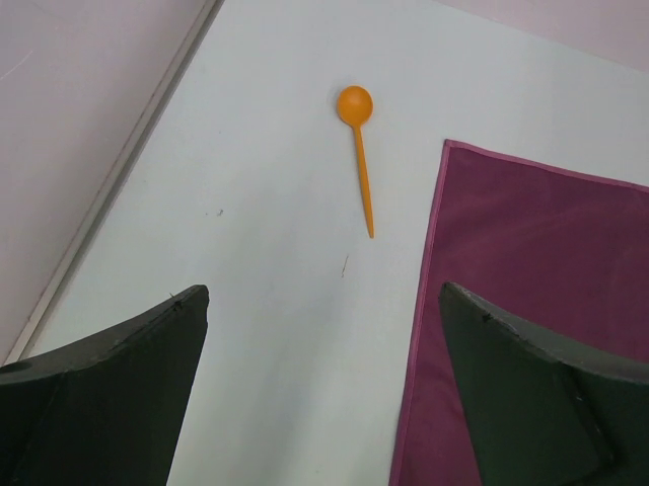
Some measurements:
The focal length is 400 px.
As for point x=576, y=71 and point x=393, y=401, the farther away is point x=576, y=71.
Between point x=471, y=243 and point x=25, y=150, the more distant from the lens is point x=471, y=243.
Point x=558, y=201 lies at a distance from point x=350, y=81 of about 27.7 cm.
